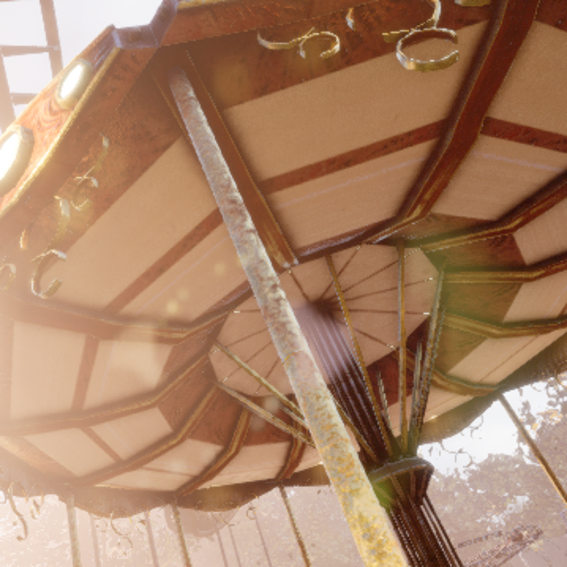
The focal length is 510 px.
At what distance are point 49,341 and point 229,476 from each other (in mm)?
4423

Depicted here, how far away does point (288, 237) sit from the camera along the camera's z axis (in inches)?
151

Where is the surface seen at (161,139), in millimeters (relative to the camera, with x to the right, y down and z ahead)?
(-700, -788, 2893)

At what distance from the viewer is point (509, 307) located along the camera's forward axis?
6.05m

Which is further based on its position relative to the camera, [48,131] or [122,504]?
[122,504]

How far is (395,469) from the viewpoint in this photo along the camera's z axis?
453cm

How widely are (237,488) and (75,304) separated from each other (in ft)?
18.6

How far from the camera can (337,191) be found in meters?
3.63

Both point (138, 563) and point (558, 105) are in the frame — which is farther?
point (138, 563)

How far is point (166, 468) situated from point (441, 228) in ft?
14.1

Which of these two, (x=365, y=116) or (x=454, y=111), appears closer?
(x=365, y=116)

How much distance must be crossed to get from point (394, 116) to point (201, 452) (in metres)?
4.68

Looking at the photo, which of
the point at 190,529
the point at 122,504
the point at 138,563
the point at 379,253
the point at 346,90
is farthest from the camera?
the point at 138,563

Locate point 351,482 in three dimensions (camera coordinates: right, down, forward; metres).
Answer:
(0.18, 0.54, 1.34)

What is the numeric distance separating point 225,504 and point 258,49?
6942mm

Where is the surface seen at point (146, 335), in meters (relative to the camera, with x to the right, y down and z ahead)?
(-1.13, 0.43, 3.97)

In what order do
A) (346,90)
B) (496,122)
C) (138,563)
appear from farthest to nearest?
(138,563), (496,122), (346,90)

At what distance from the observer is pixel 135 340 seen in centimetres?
395

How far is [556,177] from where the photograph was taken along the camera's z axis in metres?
4.40

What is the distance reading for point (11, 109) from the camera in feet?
34.6

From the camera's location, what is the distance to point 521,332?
6.49 m

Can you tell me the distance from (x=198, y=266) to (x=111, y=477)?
11.9 feet

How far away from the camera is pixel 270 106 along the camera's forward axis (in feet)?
9.79
